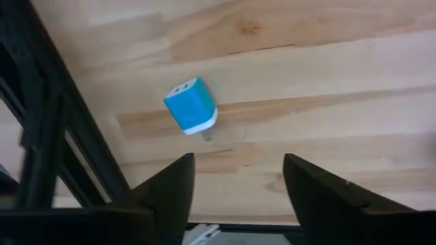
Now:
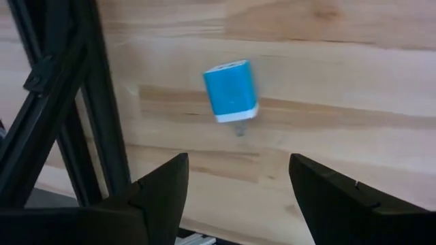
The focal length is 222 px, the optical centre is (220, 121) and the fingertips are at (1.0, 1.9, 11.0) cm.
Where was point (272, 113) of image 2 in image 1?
[231, 115]
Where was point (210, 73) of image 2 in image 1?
[169, 98]
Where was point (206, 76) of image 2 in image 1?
[167, 102]
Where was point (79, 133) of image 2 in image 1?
[76, 164]
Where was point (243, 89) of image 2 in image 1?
[200, 104]
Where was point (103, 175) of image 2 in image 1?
[107, 193]
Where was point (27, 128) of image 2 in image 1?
[33, 173]
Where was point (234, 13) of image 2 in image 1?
[177, 42]
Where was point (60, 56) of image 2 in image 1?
[42, 110]
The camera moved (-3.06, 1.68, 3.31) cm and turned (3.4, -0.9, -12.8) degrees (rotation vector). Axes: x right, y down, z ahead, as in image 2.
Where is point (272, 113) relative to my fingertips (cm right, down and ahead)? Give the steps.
Same point in image 1: (231, 115)
Lens distortion: small
Corrected for the turn = (231, 115) rotated by (-3.4, 0.9, 12.8) degrees = (234, 131)
Parallax in x = 234 - 272 = -38 px
Pixels from centre = 234 - 220 = 14 px
Depth = (focal length * move right - pixels from centre * move ahead) / parallax = (222 * (-3.06) - 14 * 3.31) / (-38) = (-679.32 - 46.34) / (-38) = -725.66 / (-38) = 19.1 cm
Right of the camera = (x - centre x) * depth / focal length = (272 - 220) * 19.1 / 222 = 4.5 cm
Down from the camera = (y - centre y) * depth / focal length = (113 - 121) * 19.1 / 222 = -0.7 cm
From the fingertips = (right, down, depth) - fingertips = (4.5, -0.7, 19.1) - (1.0, 1.9, 11.0) = (3.5, -2.6, 8.1) cm
Is that point where the fingertips would close? no
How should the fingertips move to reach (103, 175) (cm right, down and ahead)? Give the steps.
Same point in image 1: (107, 193)
Lens distortion: small
Corrected for the turn = (107, 193) rotated by (-3.4, 0.9, 12.8) degrees = (95, 180)
Parallax in x = 95 - 103 = -8 px, too small to triangulate
Depth: about 26.1 cm
Right of the camera: about -13.8 cm
Down from the camera: about 6.5 cm
From the fingertips = (right, down, depth) - fingertips = (-13.8, 6.5, 26.1) - (1.0, 1.9, 11.0) = (-14.8, 4.6, 15.1) cm
Is that point where the fingertips would close? no
